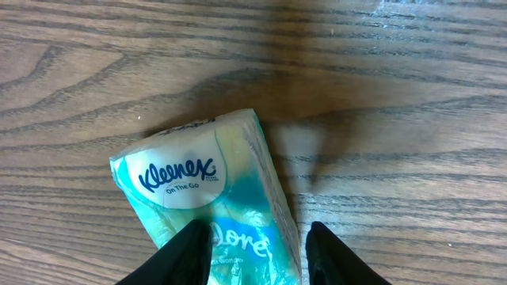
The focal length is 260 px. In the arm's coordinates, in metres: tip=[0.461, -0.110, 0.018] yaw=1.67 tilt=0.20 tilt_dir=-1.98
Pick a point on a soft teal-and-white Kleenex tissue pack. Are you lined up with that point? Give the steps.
Soft teal-and-white Kleenex tissue pack: at (198, 182)
Going straight down, the gripper lands at: (251, 233)
Gap right in the picture ≈ -0.017 m
Gap up in the picture ≈ 0.023 m
Picture right, in the arm's axes = (cos(yaw), sin(yaw)) = (cos(1.67), sin(1.67)) = (-0.099, 0.995)
Picture up, in the arm's axes = (-sin(yaw), cos(yaw)) = (-0.995, -0.099)
Move = gap right * picture right + gap up * picture up = -0.017 * (-0.099, 0.995) + 0.023 * (-0.995, -0.099) = (-0.021, -0.019) m
New position = tip + move = (0.461, -0.110) + (-0.021, -0.019) = (0.440, -0.129) m
Length of the move = sqrt((-0.021)^2 + (-0.019)^2) = 0.028 m
Lined up (within 0.02 m)? 0.028 >= 0.02, so no
